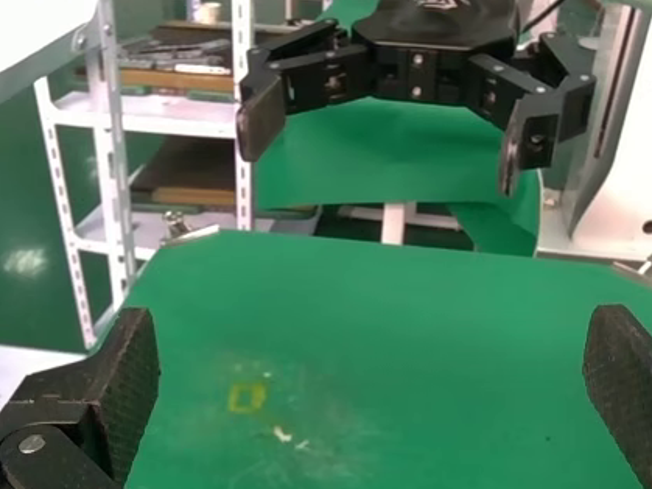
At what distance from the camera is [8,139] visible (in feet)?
10.315

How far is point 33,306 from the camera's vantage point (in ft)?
7.125

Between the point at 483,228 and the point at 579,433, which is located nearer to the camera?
the point at 579,433

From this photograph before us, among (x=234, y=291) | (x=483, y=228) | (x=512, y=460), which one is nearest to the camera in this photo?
(x=512, y=460)

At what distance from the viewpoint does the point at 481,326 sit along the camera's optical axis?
0.708 m

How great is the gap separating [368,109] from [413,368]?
0.916 meters

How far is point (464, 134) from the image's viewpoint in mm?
1496

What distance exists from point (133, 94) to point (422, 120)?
2.501 ft

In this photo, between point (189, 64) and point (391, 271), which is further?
point (189, 64)

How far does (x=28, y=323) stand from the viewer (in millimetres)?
2096

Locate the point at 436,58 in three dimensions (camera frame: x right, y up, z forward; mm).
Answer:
(53, 88, 329)

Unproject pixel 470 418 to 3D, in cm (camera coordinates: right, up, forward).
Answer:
(12.8, -15.3, 59.0)

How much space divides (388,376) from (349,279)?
0.547 ft

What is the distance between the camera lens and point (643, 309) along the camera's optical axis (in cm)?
75.2

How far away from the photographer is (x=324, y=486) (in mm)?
519

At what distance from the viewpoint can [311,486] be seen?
0.518 m

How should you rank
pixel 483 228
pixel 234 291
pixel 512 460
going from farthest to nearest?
1. pixel 483 228
2. pixel 234 291
3. pixel 512 460

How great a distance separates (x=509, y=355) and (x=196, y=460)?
0.323 meters

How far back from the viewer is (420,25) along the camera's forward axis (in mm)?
334

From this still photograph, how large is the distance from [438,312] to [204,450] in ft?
0.988

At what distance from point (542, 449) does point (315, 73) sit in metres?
0.394

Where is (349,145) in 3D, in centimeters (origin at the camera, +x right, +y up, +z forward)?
(5.1, 21.4, 149.2)

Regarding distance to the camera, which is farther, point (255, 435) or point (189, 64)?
point (189, 64)
